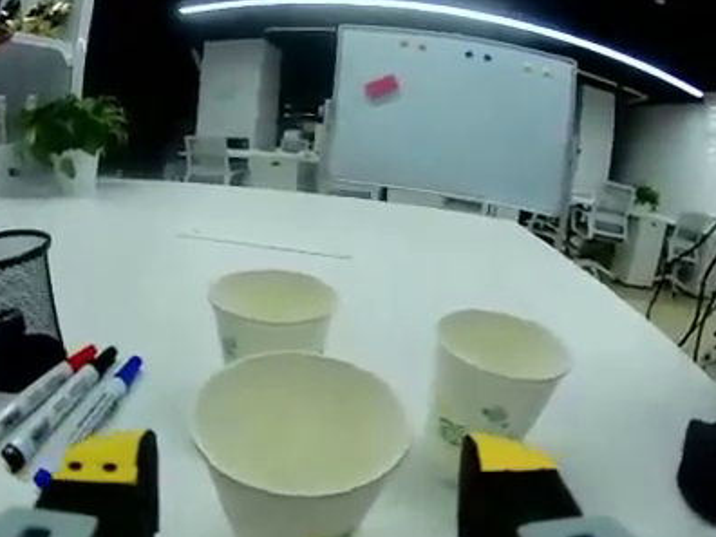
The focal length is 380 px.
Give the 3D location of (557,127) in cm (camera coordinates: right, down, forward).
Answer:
(74.0, -49.8, 118.4)

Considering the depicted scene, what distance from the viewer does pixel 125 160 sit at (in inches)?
166.86

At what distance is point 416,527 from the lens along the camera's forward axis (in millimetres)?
157

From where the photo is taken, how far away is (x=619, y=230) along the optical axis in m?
3.116

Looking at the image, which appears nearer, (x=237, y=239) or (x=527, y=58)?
(x=237, y=239)

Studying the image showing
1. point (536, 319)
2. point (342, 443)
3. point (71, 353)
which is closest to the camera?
point (342, 443)

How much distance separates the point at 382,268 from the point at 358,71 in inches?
38.90

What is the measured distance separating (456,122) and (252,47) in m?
5.110

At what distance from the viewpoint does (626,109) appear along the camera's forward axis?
4.445 m

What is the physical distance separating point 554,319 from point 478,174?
0.966 m

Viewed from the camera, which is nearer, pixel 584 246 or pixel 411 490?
pixel 411 490

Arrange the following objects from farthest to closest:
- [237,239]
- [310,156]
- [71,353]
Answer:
[310,156]
[237,239]
[71,353]

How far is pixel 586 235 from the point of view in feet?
10.444

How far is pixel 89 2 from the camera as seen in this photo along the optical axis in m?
0.897

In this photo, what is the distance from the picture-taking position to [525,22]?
3.173 meters

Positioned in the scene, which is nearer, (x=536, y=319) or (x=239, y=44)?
(x=536, y=319)

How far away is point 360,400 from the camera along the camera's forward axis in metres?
0.145

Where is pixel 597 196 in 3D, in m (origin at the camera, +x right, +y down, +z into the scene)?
(2.280, -0.648, 3.040)

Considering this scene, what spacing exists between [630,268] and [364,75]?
3.442 metres

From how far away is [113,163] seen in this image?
4.053 meters

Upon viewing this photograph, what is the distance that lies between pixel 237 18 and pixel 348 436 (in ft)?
18.864

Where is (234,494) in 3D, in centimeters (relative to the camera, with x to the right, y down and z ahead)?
(-3.4, 6.6, 9.2)

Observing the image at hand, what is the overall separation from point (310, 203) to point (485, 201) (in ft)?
2.198
